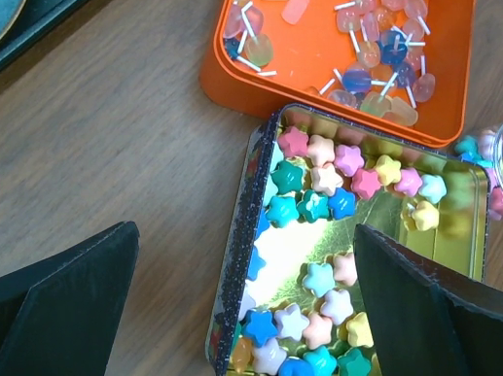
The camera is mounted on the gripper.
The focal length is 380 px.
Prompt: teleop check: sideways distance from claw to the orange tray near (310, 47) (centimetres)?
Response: right by 4.5

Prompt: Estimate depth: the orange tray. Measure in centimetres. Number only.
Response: 30.1

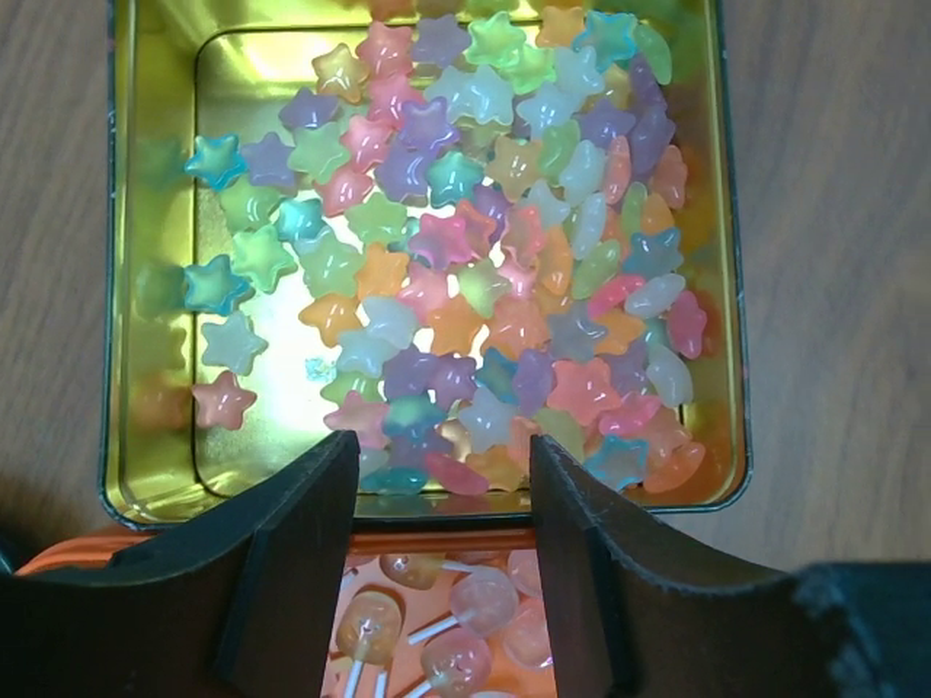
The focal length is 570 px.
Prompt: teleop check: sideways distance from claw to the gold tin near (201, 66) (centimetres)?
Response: left by 9.1

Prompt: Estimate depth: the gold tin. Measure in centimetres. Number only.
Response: 20.5

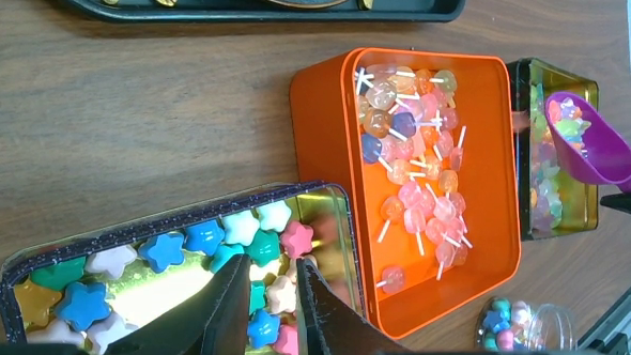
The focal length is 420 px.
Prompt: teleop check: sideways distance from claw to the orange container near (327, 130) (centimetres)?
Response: right by 2.9

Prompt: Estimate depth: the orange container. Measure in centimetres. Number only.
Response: 25.6

